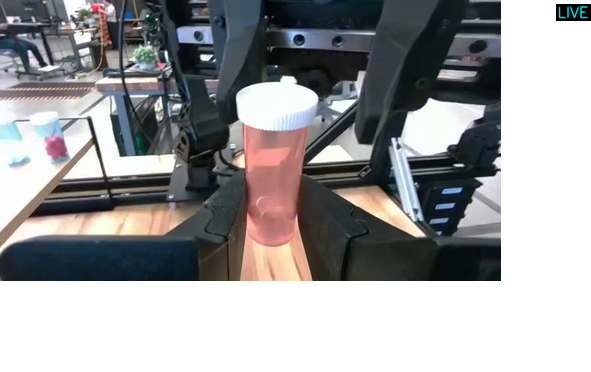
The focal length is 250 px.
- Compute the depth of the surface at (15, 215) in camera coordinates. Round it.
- around 23 centimetres
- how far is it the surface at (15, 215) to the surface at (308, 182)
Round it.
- around 28 centimetres
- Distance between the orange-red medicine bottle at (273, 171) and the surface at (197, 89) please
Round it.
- around 34 centimetres
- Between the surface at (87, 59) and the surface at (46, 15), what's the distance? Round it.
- around 83 centimetres
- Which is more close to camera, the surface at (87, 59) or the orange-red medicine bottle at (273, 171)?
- the orange-red medicine bottle at (273, 171)
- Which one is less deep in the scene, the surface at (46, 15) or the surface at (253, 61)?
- the surface at (253, 61)
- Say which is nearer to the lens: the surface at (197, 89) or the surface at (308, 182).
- the surface at (308, 182)
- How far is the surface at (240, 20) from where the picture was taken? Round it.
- around 12 centimetres
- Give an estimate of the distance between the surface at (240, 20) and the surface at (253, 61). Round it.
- around 2 centimetres
